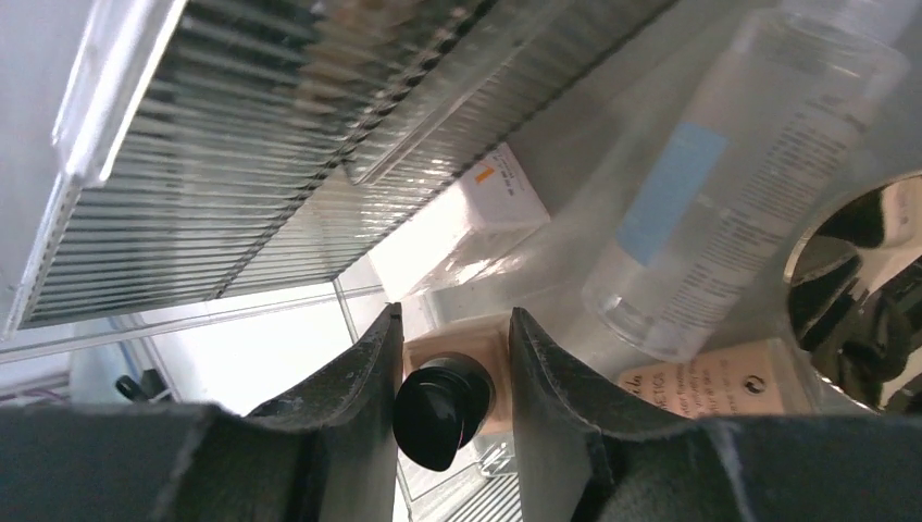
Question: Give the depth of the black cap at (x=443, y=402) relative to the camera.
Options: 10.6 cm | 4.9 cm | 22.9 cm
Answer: 10.6 cm

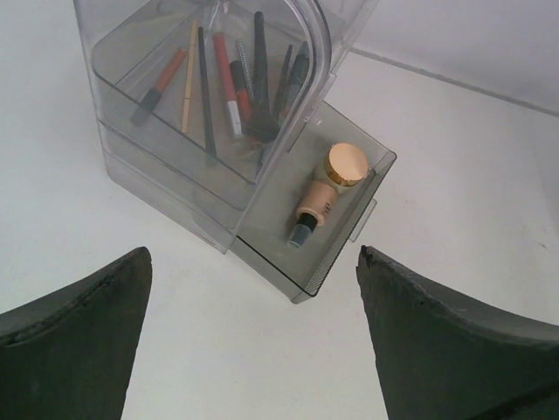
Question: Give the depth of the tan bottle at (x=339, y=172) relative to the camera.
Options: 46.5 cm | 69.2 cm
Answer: 46.5 cm

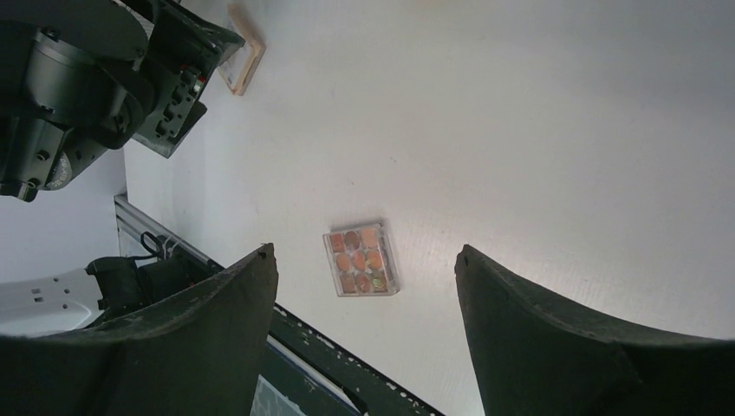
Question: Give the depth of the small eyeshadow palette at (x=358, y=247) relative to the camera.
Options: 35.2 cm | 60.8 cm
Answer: 35.2 cm

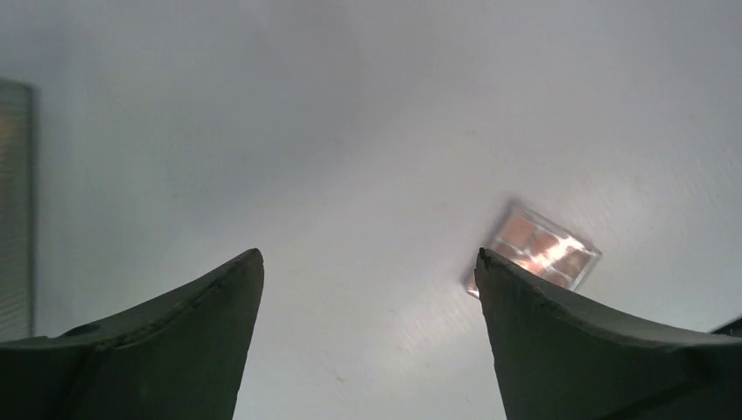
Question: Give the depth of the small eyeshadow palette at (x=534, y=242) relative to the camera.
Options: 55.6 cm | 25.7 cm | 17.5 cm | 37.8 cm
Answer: 25.7 cm

